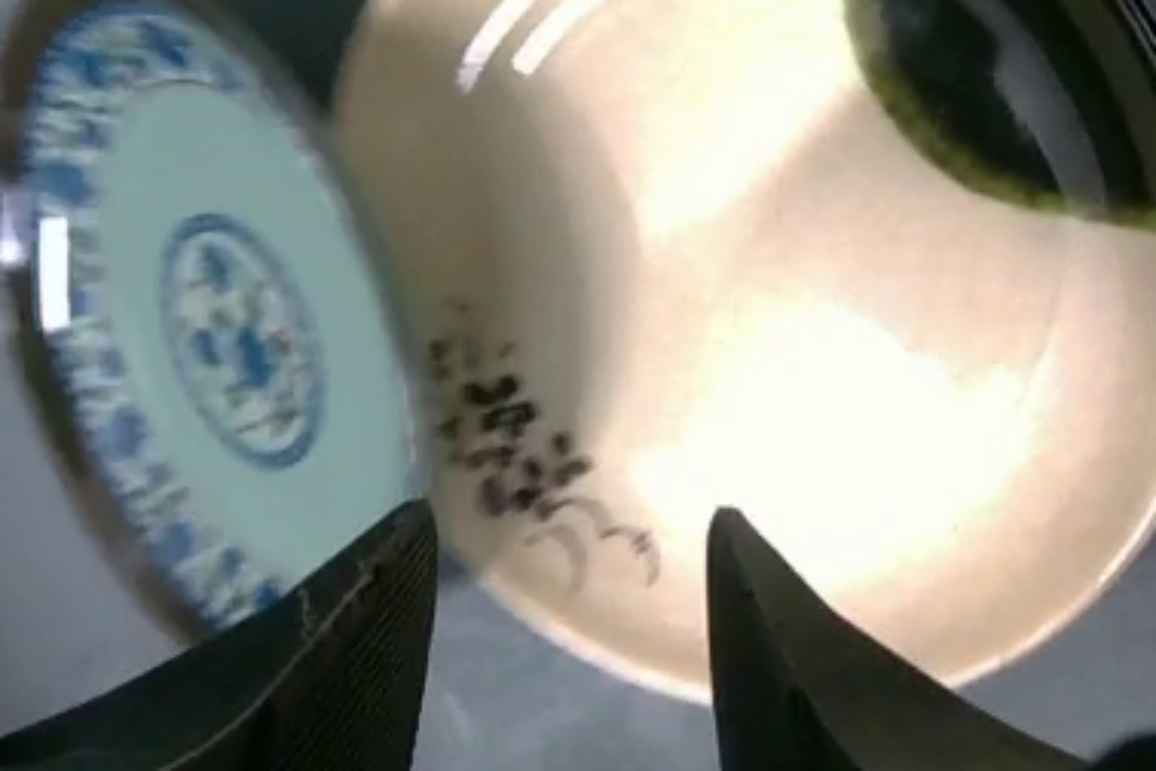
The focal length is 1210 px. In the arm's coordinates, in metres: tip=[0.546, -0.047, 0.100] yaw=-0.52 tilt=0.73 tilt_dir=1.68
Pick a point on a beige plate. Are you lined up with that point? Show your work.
Beige plate: pixel (775, 151)
Going straight down, the gripper lands at: (761, 389)
Gap right in the image: about 0.001 m
Gap up in the image: about 0.041 m
Image right, in the arm's axes = (cos(yaw), sin(yaw)) = (cos(-0.52), sin(-0.52)) = (0.868, -0.497)
Image up, in the arm's axes = (-sin(yaw), cos(yaw)) = (0.497, 0.868)
Move = gap right * image right + gap up * image up = 0.001 * (0.868, -0.497) + 0.041 * (0.497, 0.868) = (0.021, 0.035) m
Target = tip + move = (0.546, -0.047) + (0.021, 0.035) = (0.567, -0.012) m
Distance to move = sqrt(0.021^2 + 0.035^2) = 0.041 m
Lined up (within 0.02 m)? 0.041 >= 0.02, so no
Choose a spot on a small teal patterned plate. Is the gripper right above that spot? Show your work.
Small teal patterned plate: pixel (209, 344)
Going straight down, the gripper lands at: (761, 389)
Gap right in the image: about -0.116 m
Gap up in the image: about -0.004 m
Image right, in the arm's axes = (cos(yaw), sin(yaw)) = (cos(-0.52), sin(-0.52)) = (0.868, -0.497)
Image up, in the arm's axes = (-sin(yaw), cos(yaw)) = (0.497, 0.868)
Move = gap right * image right + gap up * image up = -0.116 * (0.868, -0.497) + (-0.004) * (0.497, 0.868) = (-0.103, 0.054) m
Target = tip + move = (0.546, -0.047) + (-0.103, 0.054) = (0.443, 0.007) m
Distance to move = sqrt((-0.103)^2 + 0.054^2) = 0.116 m
Lined up (within 0.02 m)? 0.116 >= 0.02, so no
